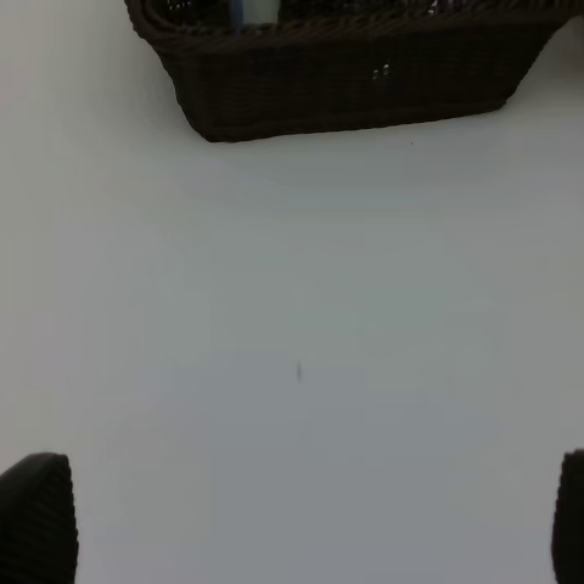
- Find the gripper displacement, left-right and up-down in the camera view, that aligns it with the dark brown basket located at column 343, row 63. Measure in inches. Number only. Positive means left and up.
= -1.2, +1.0
- What is the depth gap between the gripper fingertips and the dark brown basket located at column 343, row 63, along the approach direction only? Measure in inches. Number only.
= 15.7
